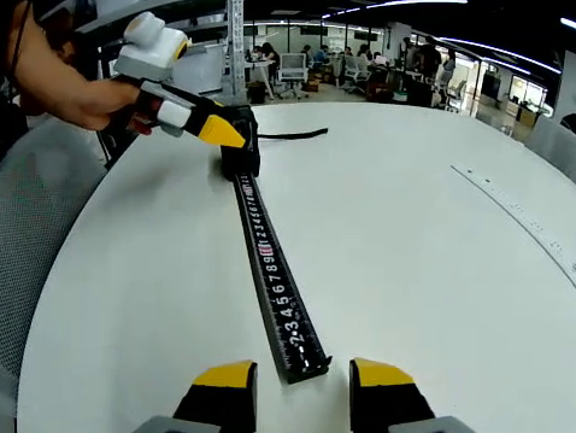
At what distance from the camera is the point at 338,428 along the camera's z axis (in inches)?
3.85

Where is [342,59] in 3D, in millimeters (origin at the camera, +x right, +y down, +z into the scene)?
(1091, -3382, 4622)

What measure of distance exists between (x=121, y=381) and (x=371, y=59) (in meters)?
5.862

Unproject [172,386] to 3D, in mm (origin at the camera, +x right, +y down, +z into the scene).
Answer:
(-72, 100, 117)

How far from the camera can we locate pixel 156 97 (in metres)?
0.220

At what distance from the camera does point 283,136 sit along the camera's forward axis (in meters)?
0.414

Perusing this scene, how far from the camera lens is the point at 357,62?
14.127 feet

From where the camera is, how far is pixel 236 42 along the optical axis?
880 mm

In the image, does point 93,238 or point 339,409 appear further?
point 93,238

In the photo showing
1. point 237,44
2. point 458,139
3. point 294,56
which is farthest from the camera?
point 294,56

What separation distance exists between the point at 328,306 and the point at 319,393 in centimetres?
6.1

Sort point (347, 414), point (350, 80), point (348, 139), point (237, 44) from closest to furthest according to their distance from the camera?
point (347, 414), point (348, 139), point (237, 44), point (350, 80)

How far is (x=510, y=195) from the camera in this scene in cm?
28.8

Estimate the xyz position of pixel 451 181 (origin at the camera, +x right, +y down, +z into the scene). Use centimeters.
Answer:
(23.2, -5.6, 31.0)

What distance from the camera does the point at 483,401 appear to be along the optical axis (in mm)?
91

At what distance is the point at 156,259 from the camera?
0.204 m

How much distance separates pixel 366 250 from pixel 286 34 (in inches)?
258.41

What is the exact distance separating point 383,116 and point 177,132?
505 millimetres

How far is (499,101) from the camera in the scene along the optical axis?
3854 mm

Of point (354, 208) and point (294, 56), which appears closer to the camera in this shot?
point (354, 208)

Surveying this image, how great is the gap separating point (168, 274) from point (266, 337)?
10.1 cm

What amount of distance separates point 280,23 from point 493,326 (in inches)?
263.79
